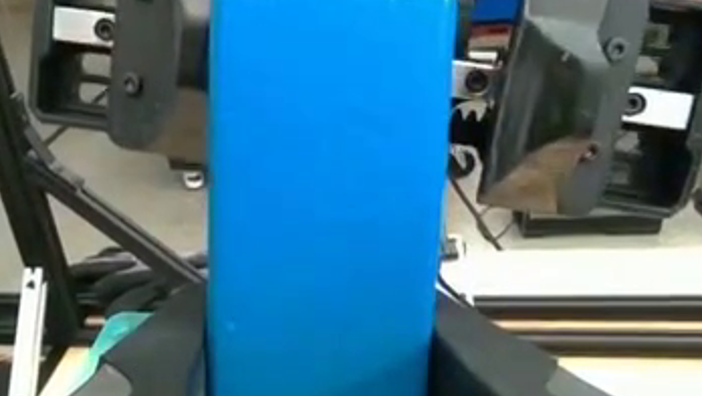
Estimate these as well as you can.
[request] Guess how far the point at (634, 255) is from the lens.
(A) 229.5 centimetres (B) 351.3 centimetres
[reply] A
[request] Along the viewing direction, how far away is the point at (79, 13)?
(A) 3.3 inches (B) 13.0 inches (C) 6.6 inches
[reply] C
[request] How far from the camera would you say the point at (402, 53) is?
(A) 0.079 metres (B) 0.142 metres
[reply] A
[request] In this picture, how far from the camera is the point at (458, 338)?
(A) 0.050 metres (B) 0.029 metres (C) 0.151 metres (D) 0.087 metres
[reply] D
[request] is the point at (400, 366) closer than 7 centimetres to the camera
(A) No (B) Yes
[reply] A
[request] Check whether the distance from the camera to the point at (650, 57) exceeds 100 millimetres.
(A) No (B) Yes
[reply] B
